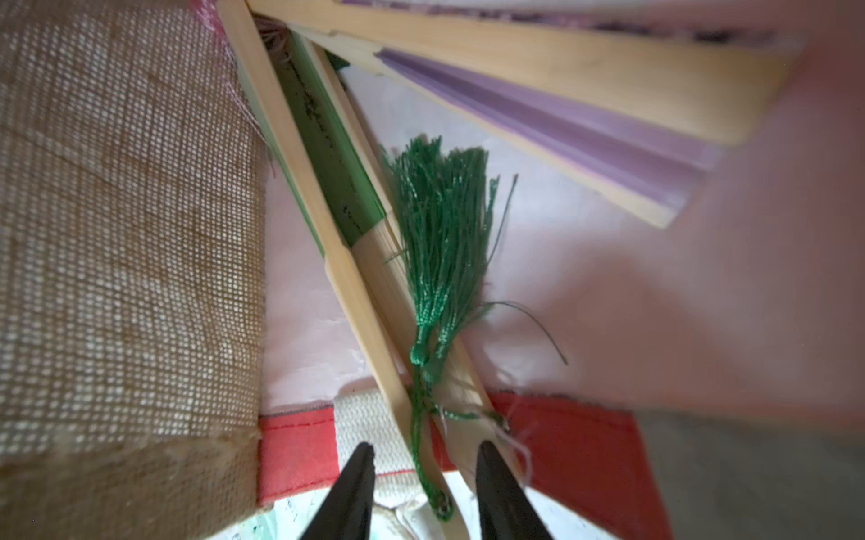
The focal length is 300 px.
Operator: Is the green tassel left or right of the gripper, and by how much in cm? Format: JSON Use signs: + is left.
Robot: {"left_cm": -0.6}
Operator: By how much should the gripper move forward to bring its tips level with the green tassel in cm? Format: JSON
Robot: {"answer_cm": 5.8}
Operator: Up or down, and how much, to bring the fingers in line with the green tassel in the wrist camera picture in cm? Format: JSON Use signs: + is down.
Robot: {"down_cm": -6.1}
